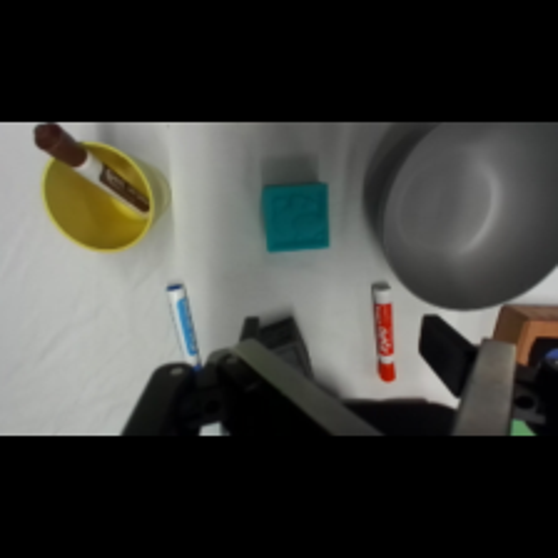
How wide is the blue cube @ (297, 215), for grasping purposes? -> 5.4 cm
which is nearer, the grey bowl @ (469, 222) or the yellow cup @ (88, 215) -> The yellow cup
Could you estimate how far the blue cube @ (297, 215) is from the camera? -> 25.9 cm
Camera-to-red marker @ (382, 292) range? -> 32.7 cm
